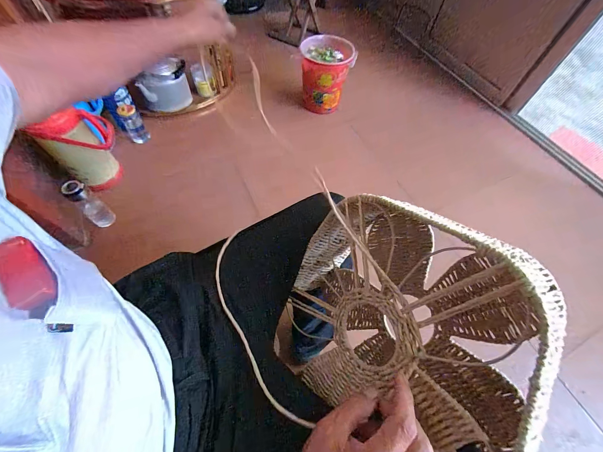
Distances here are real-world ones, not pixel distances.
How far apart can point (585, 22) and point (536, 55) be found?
0.552 feet

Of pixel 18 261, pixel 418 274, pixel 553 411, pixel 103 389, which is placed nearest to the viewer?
pixel 18 261

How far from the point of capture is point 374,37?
1710 millimetres

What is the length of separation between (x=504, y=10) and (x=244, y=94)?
49.21 inches

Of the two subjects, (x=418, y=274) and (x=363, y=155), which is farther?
(x=363, y=155)

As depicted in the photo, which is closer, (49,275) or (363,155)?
(49,275)

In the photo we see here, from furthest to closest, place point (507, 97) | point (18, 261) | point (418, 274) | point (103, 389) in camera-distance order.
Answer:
point (507, 97), point (418, 274), point (103, 389), point (18, 261)

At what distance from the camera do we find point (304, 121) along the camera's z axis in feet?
4.496

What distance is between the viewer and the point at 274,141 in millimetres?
1410

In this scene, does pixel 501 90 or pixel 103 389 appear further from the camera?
pixel 501 90

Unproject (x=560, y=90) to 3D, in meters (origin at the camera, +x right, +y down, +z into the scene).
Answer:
(1.646, -0.861, 1.674)

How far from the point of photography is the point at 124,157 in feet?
3.722

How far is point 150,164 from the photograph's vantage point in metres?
1.180

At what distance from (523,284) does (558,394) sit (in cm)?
85.0

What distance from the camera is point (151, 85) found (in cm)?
107.0

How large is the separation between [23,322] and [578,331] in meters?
1.340

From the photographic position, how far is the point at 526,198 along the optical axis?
128.7 cm

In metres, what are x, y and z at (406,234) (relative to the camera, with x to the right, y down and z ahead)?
(0.170, 0.013, 0.428)

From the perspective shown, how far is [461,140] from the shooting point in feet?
4.918

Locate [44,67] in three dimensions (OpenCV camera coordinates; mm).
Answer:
(-296, -183, 304)

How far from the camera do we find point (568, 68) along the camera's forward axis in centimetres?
186.9

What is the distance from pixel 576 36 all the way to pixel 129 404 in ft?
5.964

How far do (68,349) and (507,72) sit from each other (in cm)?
185.5
